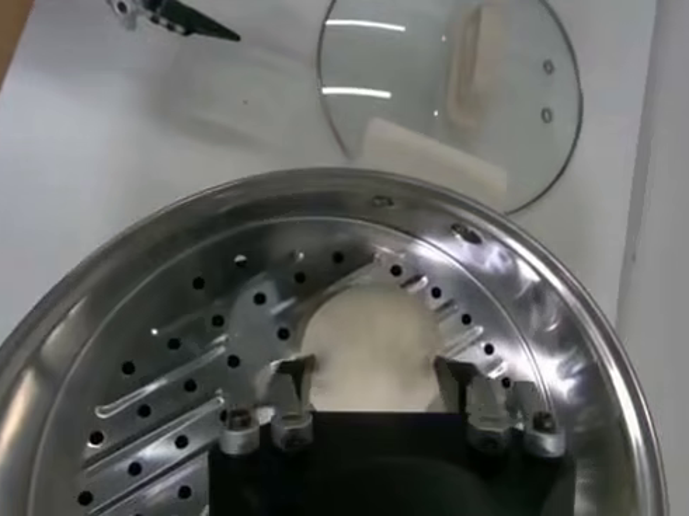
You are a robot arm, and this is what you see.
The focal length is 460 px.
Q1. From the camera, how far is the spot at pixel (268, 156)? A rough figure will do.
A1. 416 mm

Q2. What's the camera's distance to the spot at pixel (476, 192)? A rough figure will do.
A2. 240 mm

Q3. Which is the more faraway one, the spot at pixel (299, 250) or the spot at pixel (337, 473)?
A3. the spot at pixel (299, 250)

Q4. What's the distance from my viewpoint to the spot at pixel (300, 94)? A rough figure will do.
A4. 429 mm

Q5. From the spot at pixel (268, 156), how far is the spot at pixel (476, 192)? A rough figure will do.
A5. 231 mm

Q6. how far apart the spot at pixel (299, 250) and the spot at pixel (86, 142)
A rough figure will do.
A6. 254 mm

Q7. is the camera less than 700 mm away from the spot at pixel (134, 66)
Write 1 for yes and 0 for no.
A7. 1

